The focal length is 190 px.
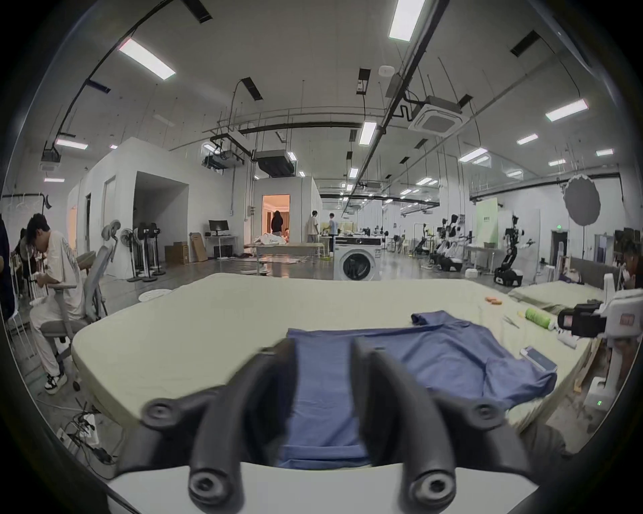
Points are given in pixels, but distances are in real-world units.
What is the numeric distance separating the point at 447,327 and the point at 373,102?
6.817m

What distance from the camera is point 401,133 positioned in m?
6.380

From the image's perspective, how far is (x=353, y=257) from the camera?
2.374 metres

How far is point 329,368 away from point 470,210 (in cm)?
827.7

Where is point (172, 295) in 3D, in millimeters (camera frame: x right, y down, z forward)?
(-752, 192, 752)

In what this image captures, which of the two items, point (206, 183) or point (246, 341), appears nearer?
point (246, 341)

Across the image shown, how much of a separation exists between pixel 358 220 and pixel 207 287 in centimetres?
808.7

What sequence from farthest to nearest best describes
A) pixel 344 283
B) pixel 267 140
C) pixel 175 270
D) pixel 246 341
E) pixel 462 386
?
pixel 267 140
pixel 175 270
pixel 344 283
pixel 246 341
pixel 462 386

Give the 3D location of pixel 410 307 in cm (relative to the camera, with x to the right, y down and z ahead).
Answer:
(39.8, 22.8, 77.9)

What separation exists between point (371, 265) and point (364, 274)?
0.152 meters

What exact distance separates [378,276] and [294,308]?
1.783 meters

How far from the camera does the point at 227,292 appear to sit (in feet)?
3.001

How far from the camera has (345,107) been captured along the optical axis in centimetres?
511.1

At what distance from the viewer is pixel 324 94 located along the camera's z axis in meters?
4.499

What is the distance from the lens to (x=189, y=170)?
14.233 ft

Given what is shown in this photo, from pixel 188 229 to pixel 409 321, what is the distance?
592.7 centimetres

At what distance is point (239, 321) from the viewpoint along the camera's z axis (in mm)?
613

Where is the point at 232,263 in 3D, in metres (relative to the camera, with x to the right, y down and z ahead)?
(-2.561, 0.192, 5.079)

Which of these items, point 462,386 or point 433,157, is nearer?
point 462,386

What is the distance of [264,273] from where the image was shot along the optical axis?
348.4 cm

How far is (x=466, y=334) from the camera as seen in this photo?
1.579 ft

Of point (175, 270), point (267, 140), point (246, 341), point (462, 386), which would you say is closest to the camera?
point (462, 386)
